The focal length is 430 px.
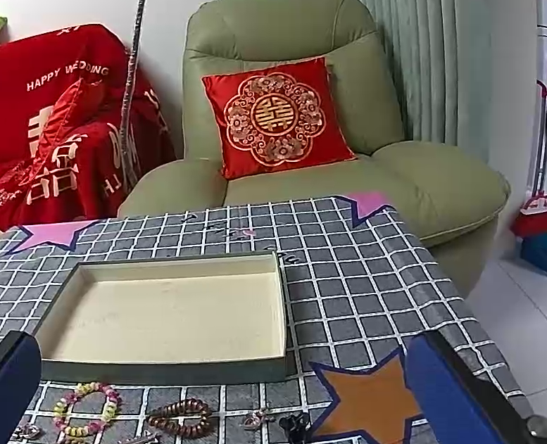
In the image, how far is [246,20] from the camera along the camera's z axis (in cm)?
145.6

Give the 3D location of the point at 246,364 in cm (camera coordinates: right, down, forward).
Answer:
(-2.5, 13.9, 40.4)

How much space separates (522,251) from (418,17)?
100.3 centimetres

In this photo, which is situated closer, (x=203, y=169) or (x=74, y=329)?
(x=74, y=329)

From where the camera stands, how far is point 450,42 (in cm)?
118.4

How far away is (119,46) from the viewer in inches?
67.51

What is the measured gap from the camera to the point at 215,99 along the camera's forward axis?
1368 millimetres

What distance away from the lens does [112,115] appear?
56.87 inches

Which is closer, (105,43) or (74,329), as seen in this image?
(74,329)

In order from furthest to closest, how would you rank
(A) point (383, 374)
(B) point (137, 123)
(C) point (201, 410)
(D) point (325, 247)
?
1. (B) point (137, 123)
2. (D) point (325, 247)
3. (A) point (383, 374)
4. (C) point (201, 410)

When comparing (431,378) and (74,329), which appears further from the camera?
(74,329)

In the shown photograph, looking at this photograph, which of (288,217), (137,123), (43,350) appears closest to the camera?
(43,350)

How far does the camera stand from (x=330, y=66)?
1.45 m

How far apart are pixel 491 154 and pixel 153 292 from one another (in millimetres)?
1186

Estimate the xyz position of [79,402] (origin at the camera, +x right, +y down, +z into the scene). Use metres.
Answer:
(-0.195, 0.190, 0.388)

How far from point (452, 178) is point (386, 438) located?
82.3cm

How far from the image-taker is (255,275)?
23.52 inches

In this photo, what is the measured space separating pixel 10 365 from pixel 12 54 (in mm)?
2002

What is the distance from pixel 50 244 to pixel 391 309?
23.26 inches

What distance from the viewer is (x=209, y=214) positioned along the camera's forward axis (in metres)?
0.79

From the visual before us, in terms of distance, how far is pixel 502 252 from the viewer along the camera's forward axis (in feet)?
5.36

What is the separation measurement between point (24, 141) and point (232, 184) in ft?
3.37

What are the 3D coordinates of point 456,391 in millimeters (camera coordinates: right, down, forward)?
(42, 38, 86)
